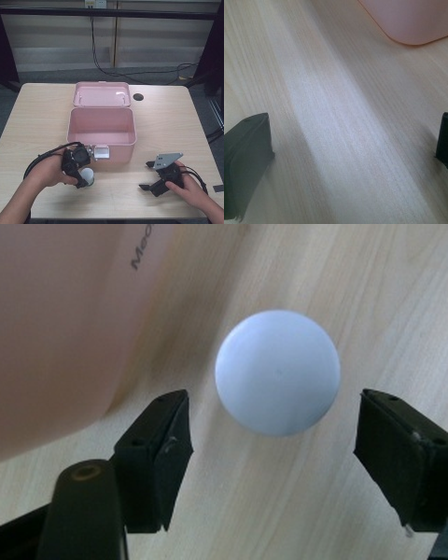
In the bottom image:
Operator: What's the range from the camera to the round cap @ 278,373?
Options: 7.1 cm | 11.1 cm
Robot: 11.1 cm
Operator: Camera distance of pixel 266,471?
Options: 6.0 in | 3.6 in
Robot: 6.0 in
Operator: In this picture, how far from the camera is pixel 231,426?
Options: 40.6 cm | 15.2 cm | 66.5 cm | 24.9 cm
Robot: 15.2 cm
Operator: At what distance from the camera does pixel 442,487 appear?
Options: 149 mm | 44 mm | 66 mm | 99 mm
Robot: 66 mm
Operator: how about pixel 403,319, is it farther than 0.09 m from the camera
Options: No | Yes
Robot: Yes
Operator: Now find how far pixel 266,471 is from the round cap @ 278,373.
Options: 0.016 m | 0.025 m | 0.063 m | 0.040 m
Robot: 0.063 m
